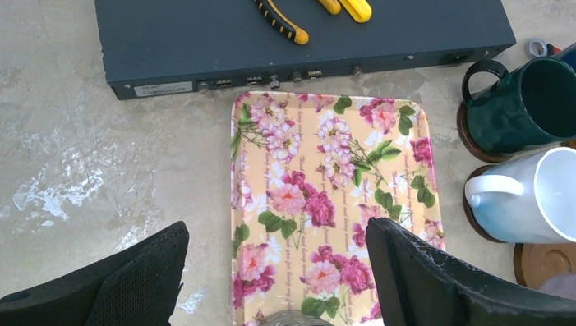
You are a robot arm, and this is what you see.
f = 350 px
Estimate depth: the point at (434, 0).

about 39.1 centimeters

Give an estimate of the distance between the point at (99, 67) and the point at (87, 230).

about 15.0 centimeters

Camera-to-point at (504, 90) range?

about 34.4 centimeters

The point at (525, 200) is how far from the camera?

about 30.6 centimeters

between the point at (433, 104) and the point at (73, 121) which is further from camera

the point at (433, 104)

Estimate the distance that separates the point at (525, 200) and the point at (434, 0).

about 23.8 centimeters

